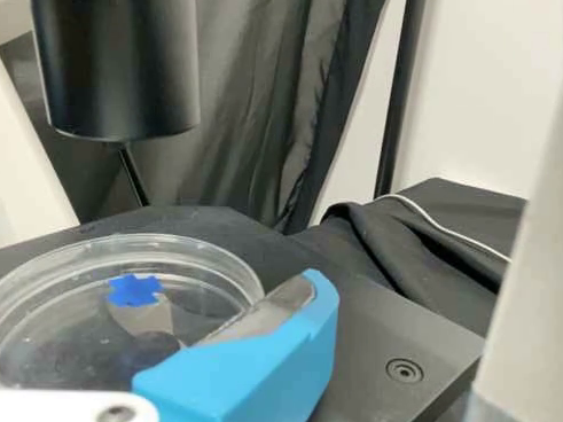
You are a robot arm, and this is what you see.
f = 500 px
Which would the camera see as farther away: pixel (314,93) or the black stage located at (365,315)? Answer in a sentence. Of pixel (314,93) and the black stage located at (365,315), the one farther from the camera is pixel (314,93).
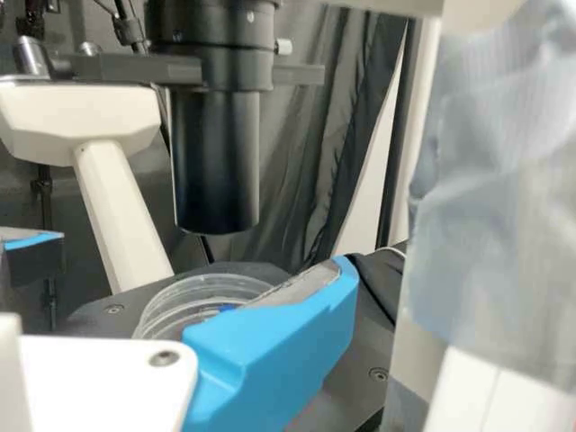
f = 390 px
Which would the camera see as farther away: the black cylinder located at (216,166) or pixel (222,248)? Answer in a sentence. Of the black cylinder located at (216,166) and pixel (222,248), the one farther from the camera is pixel (222,248).
